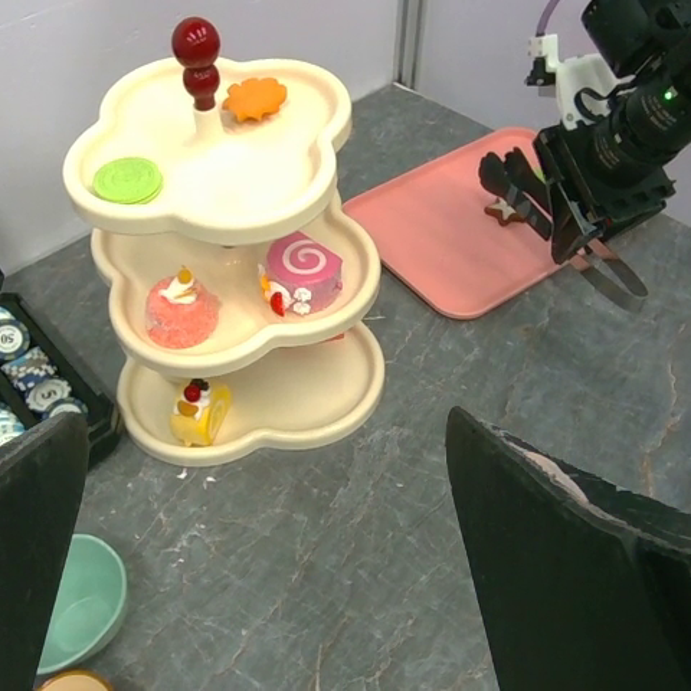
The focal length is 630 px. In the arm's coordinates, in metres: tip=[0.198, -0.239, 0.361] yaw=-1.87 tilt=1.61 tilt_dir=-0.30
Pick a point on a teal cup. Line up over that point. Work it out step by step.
Teal cup: at (85, 598)
Spot straight below the gripper: below the image
Gap right in the image ≈ -0.161 m
Gap up in the image ≈ 0.085 m
Image right, in the arm's axes = (cos(yaw), sin(yaw)) = (cos(-1.87), sin(-1.87)) = (-0.295, -0.956)
Image up, in the arm's axes = (-sin(yaw), cos(yaw)) = (0.956, -0.295)
Move = gap right × image right + gap up × image up = -0.161 × (-0.295, -0.956) + 0.085 × (0.956, -0.295) = (0.129, 0.129) m
Target = tip + move = (0.198, -0.239) + (0.129, 0.129) = (0.327, -0.110) m
Length of the move = √(0.129² + 0.129²) = 0.182 m
Already lined up (within 0.02 m)? 0.182 ≥ 0.02, so no
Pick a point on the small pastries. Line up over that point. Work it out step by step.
Small pastries: at (301, 275)
Spot straight below the gripper: below the image
Gap right in the image ≈ 0.012 m
Gap up in the image ≈ 0.258 m
Image right, in the arm's axes = (cos(yaw), sin(yaw)) = (cos(-1.87), sin(-1.87)) = (-0.295, -0.956)
Image up, in the arm's axes = (-sin(yaw), cos(yaw)) = (0.956, -0.295)
Move = gap right × image right + gap up × image up = 0.012 × (-0.295, -0.956) + 0.258 × (0.956, -0.295) = (0.243, -0.088) m
Target = tip + move = (0.198, -0.239) + (0.243, -0.088) = (0.441, -0.327) m
Length of the move = √(0.243² + (-0.088)²) = 0.258 m
Already lined up (within 0.02 m)? 0.258 ≥ 0.02, so no
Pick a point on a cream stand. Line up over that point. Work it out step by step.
Cream stand: at (228, 275)
Spot straight below the gripper: below the image
Gap right in the image ≈ -0.044 m
Gap up in the image ≈ 0.279 m
Image right, in the arm's axes = (cos(yaw), sin(yaw)) = (cos(-1.87), sin(-1.87)) = (-0.295, -0.956)
Image up, in the arm's axes = (-sin(yaw), cos(yaw)) = (0.956, -0.295)
Move = gap right × image right + gap up × image up = -0.044 × (-0.295, -0.956) + 0.279 × (0.956, -0.295) = (0.280, -0.040) m
Target = tip + move = (0.198, -0.239) + (0.280, -0.040) = (0.478, -0.279) m
Length of the move = √(0.280² + (-0.040)²) = 0.283 m
Already lined up (within 0.02 m)? 0.283 ≥ 0.02, so no
